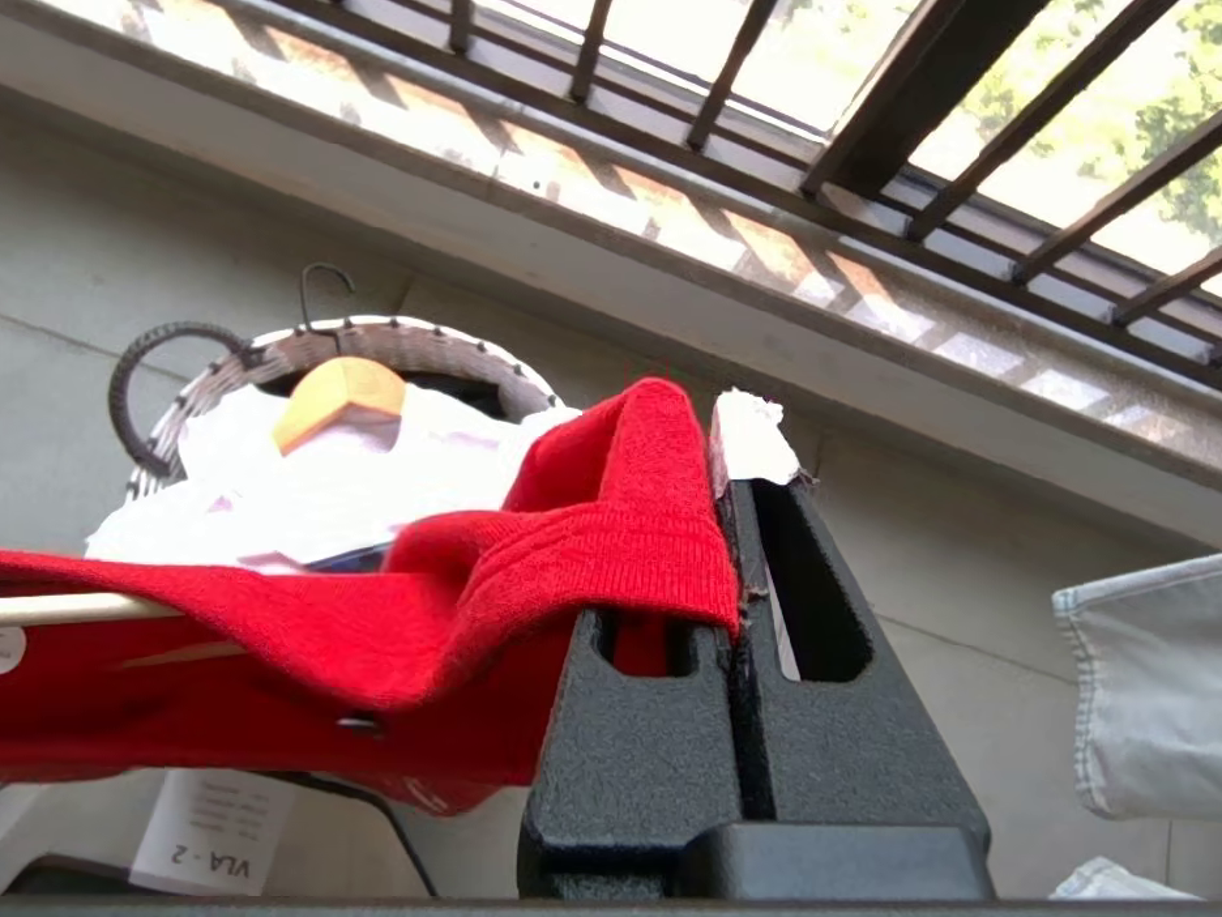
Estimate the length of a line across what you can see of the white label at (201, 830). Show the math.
Physical span: about 10.2 cm
Edges: (151, 814), (273, 854)
Apparent span = sqrt((273 - 151)^2 + (854 - 814)^2) = 128 px
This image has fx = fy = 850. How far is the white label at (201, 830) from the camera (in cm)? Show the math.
Depth = focal length * physical span / apparent span = 850 * 10.2 / 128 = 67.7 cm
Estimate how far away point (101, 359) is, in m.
1.01
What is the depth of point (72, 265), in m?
1.03
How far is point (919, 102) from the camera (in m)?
0.77
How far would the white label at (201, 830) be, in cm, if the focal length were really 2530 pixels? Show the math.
Depth = focal length * physical span / apparent span = 2530 * 10.2 / 128 = 201.6 cm
